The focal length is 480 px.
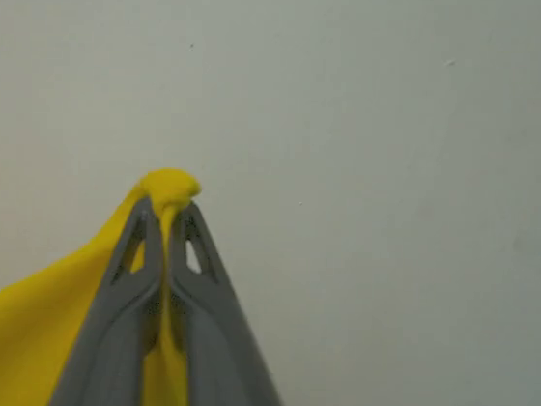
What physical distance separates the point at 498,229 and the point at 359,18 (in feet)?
0.395

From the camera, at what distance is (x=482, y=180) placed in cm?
23.6

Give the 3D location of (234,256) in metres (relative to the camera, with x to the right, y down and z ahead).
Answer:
(-0.017, 0.025, 0.226)

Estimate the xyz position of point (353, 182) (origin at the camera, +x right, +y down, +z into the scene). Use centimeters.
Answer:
(3.5, -1.0, 22.3)

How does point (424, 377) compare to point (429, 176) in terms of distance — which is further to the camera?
point (424, 377)

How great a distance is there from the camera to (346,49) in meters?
0.200

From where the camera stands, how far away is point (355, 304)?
0.248m

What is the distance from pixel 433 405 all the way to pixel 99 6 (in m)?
0.260

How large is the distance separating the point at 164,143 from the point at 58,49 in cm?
5.9

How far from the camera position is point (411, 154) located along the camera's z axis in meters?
0.223

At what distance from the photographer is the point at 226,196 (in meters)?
0.213

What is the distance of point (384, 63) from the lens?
0.672ft

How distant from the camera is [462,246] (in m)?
0.247

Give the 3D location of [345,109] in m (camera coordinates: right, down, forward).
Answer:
(0.031, -0.040, 0.209)

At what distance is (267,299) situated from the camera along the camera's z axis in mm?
238

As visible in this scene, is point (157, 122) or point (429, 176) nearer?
point (157, 122)

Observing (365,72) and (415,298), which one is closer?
(365,72)

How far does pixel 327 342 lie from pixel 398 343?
3.6cm

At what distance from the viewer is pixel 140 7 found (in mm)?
175

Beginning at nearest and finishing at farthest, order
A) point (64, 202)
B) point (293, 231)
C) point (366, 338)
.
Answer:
point (64, 202)
point (293, 231)
point (366, 338)

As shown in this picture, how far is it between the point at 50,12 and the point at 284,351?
0.193m

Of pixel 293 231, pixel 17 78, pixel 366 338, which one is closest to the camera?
pixel 17 78

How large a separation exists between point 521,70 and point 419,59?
0.045 m
